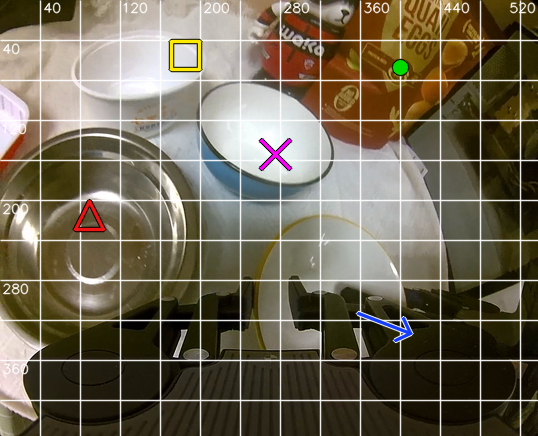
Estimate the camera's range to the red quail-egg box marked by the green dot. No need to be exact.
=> roughly 10 inches
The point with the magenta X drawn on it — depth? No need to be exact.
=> roughly 12 inches
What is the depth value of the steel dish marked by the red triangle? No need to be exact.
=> roughly 7 inches
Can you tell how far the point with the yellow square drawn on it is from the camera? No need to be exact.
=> roughly 9 inches
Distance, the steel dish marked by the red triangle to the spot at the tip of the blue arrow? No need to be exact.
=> roughly 9 inches
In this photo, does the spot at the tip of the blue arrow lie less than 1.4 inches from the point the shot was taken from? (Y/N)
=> N
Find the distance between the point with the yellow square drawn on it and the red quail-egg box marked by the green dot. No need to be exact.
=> roughly 11 inches
